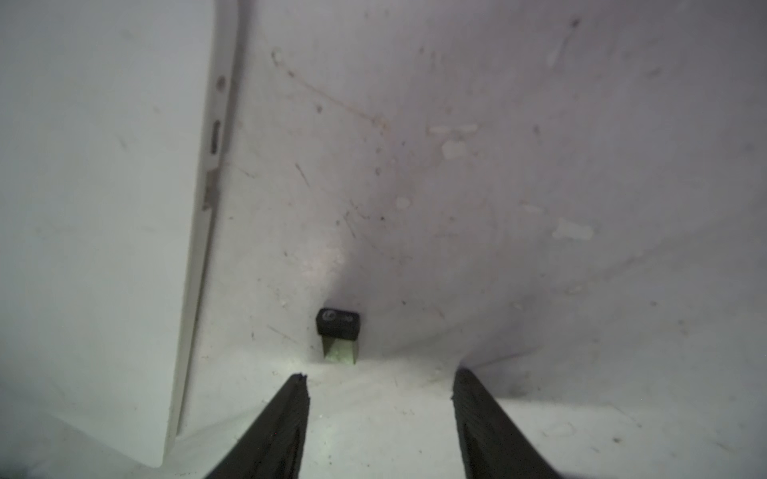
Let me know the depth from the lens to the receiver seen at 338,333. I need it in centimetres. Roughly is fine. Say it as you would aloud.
Nine centimetres
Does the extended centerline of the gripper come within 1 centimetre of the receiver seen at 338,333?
Nope
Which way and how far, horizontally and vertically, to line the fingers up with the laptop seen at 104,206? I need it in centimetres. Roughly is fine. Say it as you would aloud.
Eight centimetres left / six centimetres up
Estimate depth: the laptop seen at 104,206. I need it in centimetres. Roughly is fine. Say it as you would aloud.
Eight centimetres
